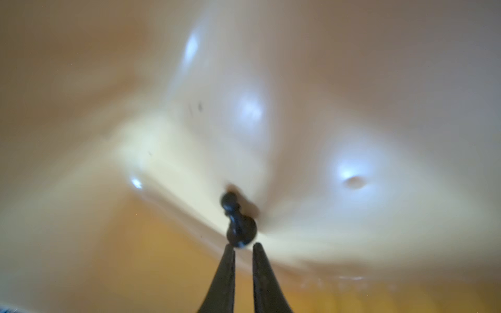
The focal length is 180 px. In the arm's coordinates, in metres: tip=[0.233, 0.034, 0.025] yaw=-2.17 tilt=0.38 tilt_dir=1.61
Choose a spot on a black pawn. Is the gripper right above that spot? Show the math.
Black pawn: pixel (240, 230)
Where the gripper would land: (246, 242)
Error right in the picture: about -0.005 m
Error up in the picture: about 0.007 m
Picture right, in the arm's axes = (cos(yaw), sin(yaw)) = (cos(-2.17), sin(-2.17)) = (-0.564, -0.826)
Picture up, in the arm's axes = (-sin(yaw), cos(yaw)) = (0.826, -0.564)
Move = error right * picture right + error up * picture up = -0.005 * (-0.564, -0.826) + 0.007 * (0.826, -0.564) = (0.009, 0.000) m
Target = tip + move = (0.233, 0.034) + (0.009, 0.000) = (0.242, 0.034) m
Distance to move = sqrt(0.009^2 + 0.000^2) = 0.009 m
Lined up (within 0.02 m)? 0.009 < 0.02, so yes
